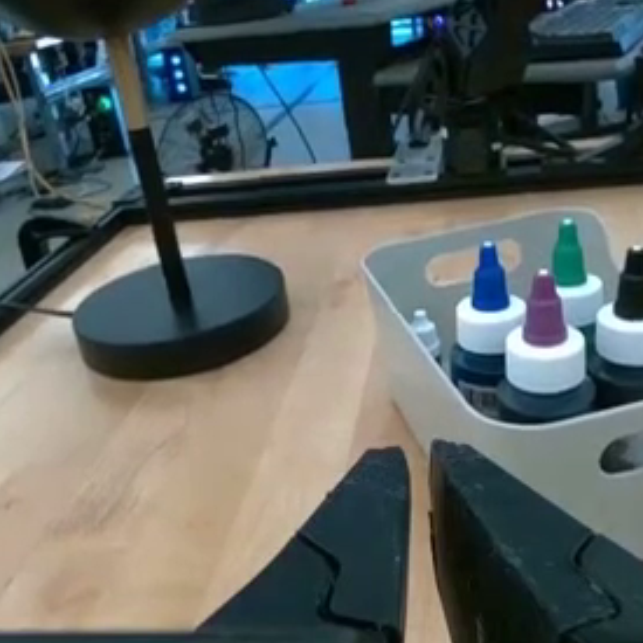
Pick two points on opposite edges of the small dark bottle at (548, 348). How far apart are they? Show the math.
True size ≈ 2.6 cm
Endpoints: (508, 348), (585, 348)
Size in pixels = 585 - 508 = 77 px
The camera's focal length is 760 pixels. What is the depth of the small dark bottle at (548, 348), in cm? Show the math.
Distance = focal length × true size / size in pixels = 760 × 2.6 / 77 = 25.7 cm
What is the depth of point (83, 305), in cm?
54.8
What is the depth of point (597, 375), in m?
0.28
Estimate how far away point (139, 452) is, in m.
0.42
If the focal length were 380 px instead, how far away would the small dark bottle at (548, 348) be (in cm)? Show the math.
Distance = focal length × true size / size in pixels = 380 × 2.6 / 77 = 12.8 cm
